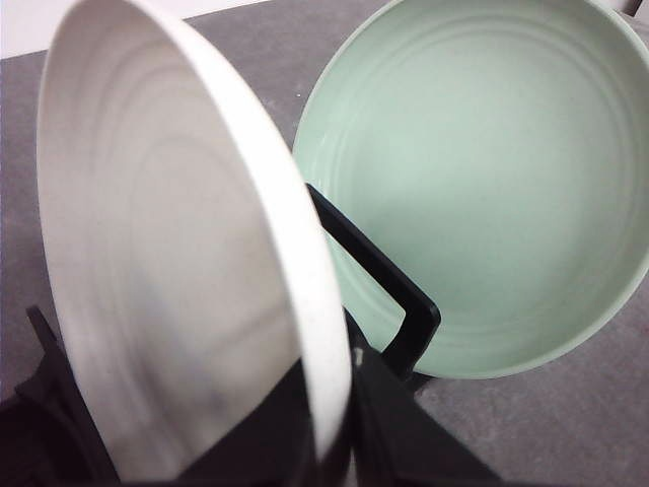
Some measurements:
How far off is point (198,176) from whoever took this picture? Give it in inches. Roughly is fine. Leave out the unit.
6

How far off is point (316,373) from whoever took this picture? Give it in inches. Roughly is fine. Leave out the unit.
3

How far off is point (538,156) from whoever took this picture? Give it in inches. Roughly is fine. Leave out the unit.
9

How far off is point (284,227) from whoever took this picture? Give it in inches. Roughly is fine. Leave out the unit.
3

